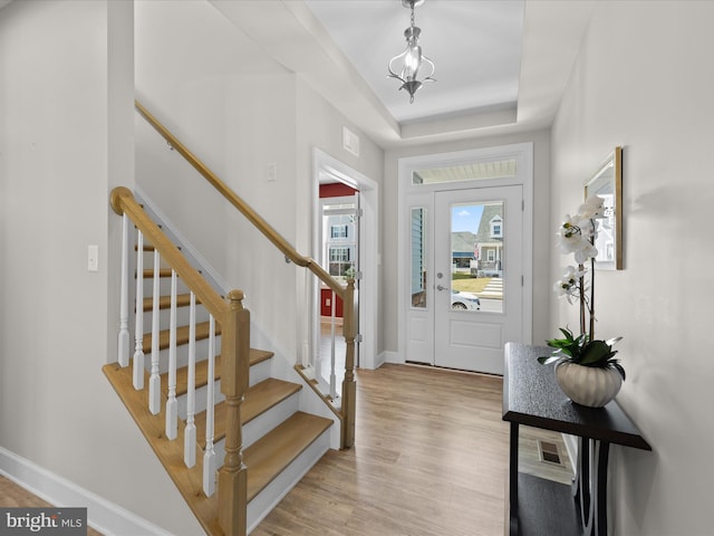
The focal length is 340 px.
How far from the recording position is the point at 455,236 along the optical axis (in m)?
3.87

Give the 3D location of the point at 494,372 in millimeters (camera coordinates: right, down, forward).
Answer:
(1496, 1133, 3730)

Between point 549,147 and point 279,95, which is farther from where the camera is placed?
point 549,147

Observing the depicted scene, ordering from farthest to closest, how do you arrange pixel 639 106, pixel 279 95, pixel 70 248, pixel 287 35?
1. pixel 279 95
2. pixel 287 35
3. pixel 70 248
4. pixel 639 106

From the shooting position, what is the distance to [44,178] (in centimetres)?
176

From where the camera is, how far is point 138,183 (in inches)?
122

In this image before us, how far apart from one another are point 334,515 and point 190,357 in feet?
3.57

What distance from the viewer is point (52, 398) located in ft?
5.76

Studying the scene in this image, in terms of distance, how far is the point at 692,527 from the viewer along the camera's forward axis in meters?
0.83

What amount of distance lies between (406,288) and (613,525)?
9.50 feet

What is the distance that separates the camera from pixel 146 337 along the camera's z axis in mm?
2043

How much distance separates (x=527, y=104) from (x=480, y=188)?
0.98m

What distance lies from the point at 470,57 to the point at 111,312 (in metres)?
2.87

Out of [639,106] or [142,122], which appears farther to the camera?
[142,122]

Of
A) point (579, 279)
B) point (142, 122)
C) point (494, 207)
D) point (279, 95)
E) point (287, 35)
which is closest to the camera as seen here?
point (579, 279)

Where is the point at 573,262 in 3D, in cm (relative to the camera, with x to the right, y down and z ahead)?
(144, -3, 228)

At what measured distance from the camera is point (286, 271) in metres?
2.48

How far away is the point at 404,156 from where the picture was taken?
4.08 metres

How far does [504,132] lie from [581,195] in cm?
181

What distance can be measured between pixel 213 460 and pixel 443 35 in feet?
9.24

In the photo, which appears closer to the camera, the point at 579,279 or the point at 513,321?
the point at 579,279

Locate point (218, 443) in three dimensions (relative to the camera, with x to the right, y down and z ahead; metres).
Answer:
(-0.70, 0.89, 1.74)

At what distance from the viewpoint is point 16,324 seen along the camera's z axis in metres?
1.89
